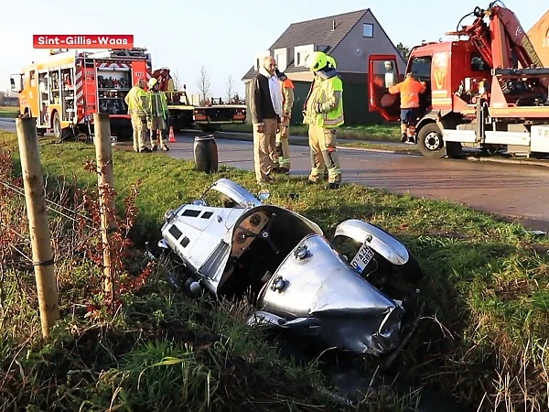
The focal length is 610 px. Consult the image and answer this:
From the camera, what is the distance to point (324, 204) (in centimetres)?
669

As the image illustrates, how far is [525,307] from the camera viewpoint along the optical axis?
3.91 m

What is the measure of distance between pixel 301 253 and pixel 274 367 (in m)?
1.06

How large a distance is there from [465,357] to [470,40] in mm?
9533

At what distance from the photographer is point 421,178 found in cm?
933

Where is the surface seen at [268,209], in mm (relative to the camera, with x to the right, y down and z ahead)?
(-46, 26, 4924)

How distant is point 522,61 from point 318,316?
1003cm

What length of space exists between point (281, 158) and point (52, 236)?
4.74 metres

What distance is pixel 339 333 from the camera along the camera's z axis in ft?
13.2

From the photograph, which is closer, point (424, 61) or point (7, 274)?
point (7, 274)

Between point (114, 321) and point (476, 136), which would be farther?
point (476, 136)

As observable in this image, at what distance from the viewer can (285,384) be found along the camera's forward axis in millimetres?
3334

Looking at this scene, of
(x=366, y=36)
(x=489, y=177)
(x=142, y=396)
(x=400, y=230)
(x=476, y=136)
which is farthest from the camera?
(x=366, y=36)

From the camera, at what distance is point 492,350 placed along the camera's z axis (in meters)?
3.98

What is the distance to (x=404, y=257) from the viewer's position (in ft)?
14.1

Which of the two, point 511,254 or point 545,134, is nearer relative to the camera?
point 511,254

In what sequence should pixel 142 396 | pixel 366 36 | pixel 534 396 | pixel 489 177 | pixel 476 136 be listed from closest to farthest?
pixel 142 396 → pixel 534 396 → pixel 489 177 → pixel 476 136 → pixel 366 36

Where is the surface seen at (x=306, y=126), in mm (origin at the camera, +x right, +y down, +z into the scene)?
(1277, -3188, 24639)

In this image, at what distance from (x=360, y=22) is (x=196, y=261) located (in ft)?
122

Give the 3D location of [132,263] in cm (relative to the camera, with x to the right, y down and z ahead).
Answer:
(-114, 46, 497)

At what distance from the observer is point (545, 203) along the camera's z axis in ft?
22.6

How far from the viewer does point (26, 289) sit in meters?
3.96

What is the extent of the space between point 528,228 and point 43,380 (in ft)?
14.3
